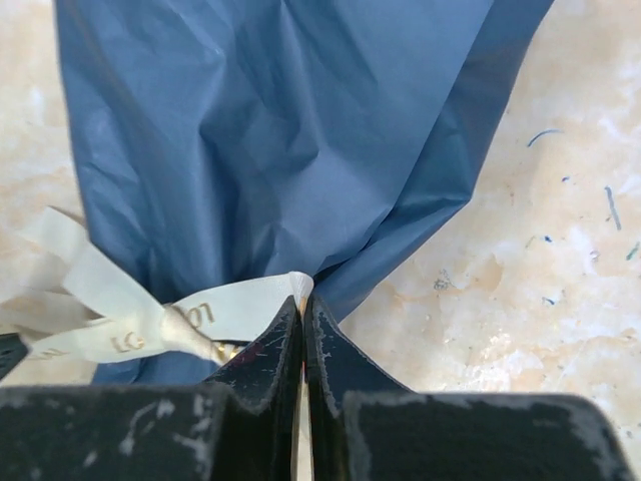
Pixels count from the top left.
<question>Could you tell me how far apart the ribbon at (233,306) and the spot at (283,83) really are?</question>
<answer>9.4 centimetres.</answer>
<question>Between the spot at (500,348) and the ribbon at (233,306), which is at greater depth?</question>
<answer>The spot at (500,348).</answer>
<question>What is the distance between the camera and the spot at (379,43)?</question>
<answer>15.1 centimetres.</answer>
<question>Distance between the spot at (228,231) and the spot at (118,335) please</question>
<answer>8.1 centimetres.</answer>
<question>what's the real distance the spot at (379,43) to the spot at (500,348)</question>
<answer>17.3 centimetres.</answer>
<question>How far off is the spot at (372,35) from the spot at (569,158)?</question>
<answer>15.6 centimetres.</answer>
